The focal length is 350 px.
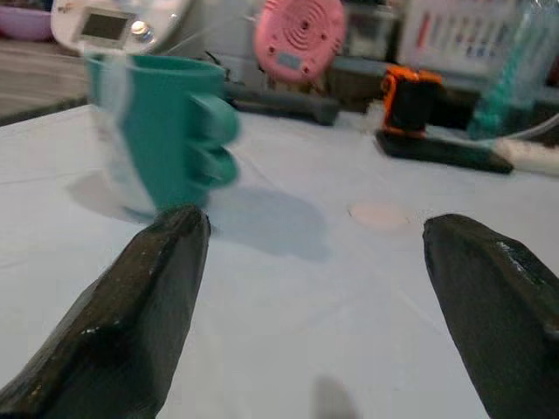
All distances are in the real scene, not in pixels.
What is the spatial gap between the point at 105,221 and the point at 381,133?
1.125 ft

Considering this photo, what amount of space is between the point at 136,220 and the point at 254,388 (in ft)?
0.46

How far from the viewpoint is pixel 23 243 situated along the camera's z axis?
0.20m

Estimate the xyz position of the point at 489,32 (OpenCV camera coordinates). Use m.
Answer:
(0.317, -0.257, 0.517)

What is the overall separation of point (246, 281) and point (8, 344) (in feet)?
0.35

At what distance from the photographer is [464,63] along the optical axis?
1.780 ft

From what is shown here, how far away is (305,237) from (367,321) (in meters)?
0.08

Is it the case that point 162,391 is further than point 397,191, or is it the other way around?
point 397,191

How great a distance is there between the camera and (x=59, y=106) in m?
0.44

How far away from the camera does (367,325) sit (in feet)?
0.57

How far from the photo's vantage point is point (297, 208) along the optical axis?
27.4 cm

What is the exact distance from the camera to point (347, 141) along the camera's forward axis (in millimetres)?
442

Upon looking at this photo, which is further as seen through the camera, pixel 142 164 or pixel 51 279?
pixel 142 164

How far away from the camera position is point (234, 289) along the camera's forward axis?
0.18 m

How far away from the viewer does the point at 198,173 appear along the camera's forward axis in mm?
219

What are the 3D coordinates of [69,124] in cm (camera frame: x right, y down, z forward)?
(-23.0, -8.9, 38.3)

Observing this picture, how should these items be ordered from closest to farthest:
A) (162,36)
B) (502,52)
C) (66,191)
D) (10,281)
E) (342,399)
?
(342,399) → (10,281) → (66,191) → (502,52) → (162,36)

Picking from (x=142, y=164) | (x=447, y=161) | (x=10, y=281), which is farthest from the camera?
(x=447, y=161)

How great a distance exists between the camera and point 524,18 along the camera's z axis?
0.45 metres

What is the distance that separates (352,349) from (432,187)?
9.29 inches

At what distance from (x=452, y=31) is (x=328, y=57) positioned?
0.19m

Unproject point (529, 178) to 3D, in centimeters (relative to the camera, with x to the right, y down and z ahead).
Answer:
(29.8, -3.1, 40.9)

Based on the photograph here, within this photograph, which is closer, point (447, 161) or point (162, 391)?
point (162, 391)
